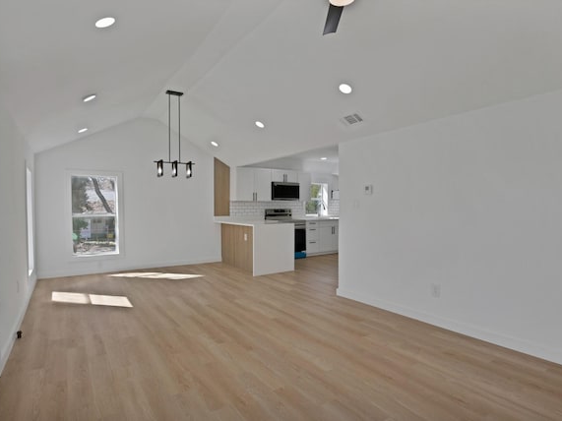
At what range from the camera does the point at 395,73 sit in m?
3.25

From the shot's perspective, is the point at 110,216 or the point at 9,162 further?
the point at 110,216

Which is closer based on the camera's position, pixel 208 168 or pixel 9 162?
pixel 9 162

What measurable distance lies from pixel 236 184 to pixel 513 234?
5.43 meters

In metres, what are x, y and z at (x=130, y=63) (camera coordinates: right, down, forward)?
(-1.39, -1.36, 3.24)

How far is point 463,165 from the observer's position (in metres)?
3.54

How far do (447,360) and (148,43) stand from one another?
3.63 m

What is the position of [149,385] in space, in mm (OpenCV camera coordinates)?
(-954, 1262, 2529)

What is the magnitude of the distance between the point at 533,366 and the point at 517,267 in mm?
816

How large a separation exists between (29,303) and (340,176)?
4.48m

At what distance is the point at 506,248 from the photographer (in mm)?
3242

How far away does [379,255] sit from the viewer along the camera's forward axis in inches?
175

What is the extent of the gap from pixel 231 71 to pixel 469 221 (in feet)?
10.2

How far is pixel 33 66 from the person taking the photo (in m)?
2.46

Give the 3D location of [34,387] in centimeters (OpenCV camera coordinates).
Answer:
(-176, 127, 250)

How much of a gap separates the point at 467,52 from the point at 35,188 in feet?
21.3

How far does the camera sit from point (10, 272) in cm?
328

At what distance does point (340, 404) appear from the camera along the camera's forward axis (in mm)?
2292

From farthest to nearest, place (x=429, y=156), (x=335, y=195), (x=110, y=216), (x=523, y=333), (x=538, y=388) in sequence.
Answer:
1. (x=335, y=195)
2. (x=110, y=216)
3. (x=429, y=156)
4. (x=523, y=333)
5. (x=538, y=388)

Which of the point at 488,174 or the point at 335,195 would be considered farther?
the point at 335,195

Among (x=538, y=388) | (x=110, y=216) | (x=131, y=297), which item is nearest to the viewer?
(x=538, y=388)

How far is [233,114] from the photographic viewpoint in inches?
211

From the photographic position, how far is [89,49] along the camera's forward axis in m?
2.53
